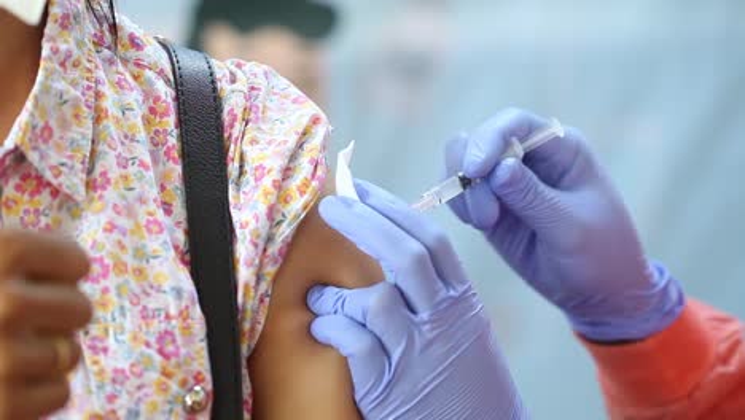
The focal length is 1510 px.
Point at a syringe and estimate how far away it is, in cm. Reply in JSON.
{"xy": [467, 182], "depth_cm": 102.8}
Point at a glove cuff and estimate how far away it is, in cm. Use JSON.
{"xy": [637, 312], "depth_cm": 110.9}
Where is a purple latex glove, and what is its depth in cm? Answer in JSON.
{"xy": [564, 228], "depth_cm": 106.2}
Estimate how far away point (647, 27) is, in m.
1.489
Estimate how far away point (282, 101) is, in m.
0.896
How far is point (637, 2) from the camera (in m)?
1.489
